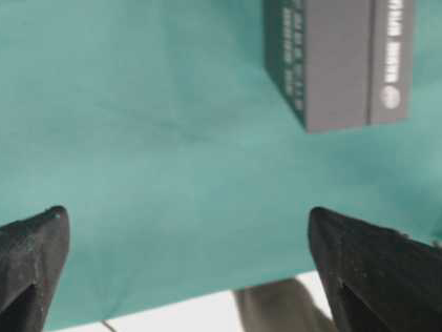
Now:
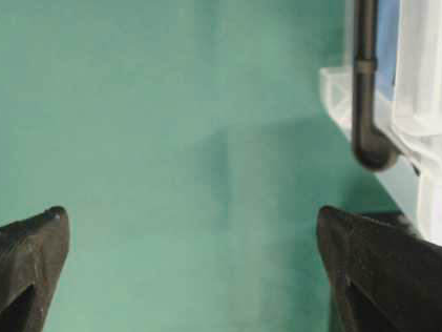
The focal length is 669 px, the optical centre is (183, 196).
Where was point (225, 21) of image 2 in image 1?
out of view
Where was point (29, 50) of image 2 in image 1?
out of view
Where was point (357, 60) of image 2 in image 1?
out of view
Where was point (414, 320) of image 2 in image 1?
on the gripper
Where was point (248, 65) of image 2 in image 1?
out of view
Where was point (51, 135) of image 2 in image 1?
out of view
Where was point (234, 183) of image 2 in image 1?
out of view
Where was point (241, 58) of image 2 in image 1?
out of view
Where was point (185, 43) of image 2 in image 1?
out of view
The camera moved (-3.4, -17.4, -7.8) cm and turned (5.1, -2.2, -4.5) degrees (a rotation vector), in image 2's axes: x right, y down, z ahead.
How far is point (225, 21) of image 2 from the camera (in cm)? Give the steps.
Match in image 1: out of view, so can't triangulate
Depth ~ 36.0 cm
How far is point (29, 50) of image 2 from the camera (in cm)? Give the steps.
Match in image 1: out of view, so can't triangulate
Depth ~ 35.5 cm
